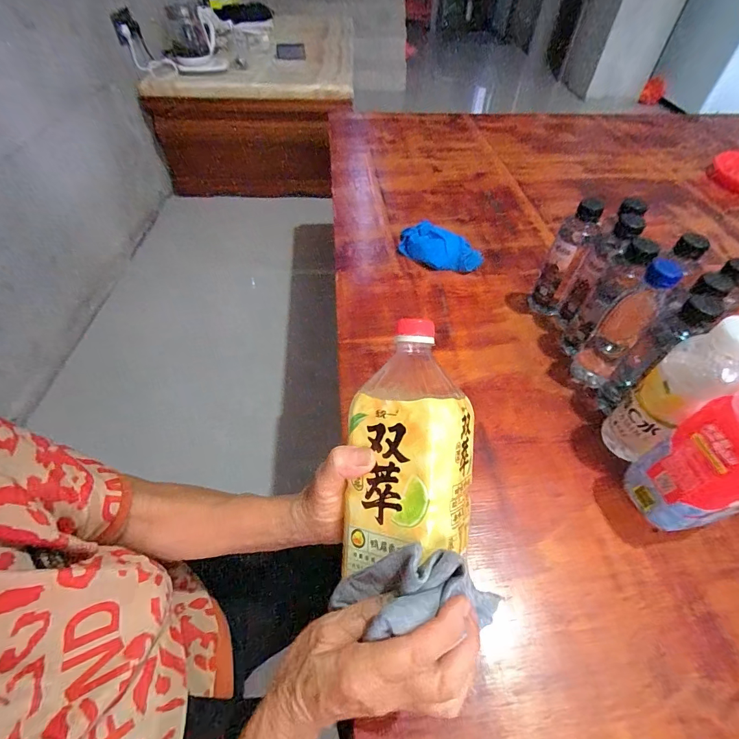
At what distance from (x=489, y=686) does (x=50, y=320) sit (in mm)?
1480

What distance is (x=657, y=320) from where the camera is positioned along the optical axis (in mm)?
447

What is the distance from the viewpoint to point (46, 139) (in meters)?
1.20

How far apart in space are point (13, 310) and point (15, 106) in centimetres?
55.9

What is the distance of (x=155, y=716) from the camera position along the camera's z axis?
281mm

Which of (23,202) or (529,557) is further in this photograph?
(23,202)

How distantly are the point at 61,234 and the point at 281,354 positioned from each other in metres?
0.82

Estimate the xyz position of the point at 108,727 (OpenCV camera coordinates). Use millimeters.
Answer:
(-165, 227, 241)

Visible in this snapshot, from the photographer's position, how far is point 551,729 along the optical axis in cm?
31.5

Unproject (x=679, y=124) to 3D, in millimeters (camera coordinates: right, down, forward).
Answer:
(1021, -805, 1280)

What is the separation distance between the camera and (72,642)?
228 mm

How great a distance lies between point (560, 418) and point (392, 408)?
337 millimetres

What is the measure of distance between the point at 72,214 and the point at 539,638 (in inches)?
68.24

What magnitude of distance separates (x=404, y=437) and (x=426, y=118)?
1338mm

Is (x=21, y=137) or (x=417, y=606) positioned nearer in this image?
(x=417, y=606)

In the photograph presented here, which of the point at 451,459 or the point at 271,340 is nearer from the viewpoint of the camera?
the point at 451,459

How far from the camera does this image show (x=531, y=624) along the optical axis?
362 mm

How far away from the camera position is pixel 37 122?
115.2cm

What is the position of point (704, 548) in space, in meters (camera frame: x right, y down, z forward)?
(0.355, 0.189, 0.407)

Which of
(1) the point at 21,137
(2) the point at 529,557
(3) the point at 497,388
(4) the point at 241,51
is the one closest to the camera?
(2) the point at 529,557

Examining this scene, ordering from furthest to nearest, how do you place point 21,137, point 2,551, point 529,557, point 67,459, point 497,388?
point 21,137, point 497,388, point 529,557, point 67,459, point 2,551

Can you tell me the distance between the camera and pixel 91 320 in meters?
1.38

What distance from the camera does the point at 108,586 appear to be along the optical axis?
260 millimetres
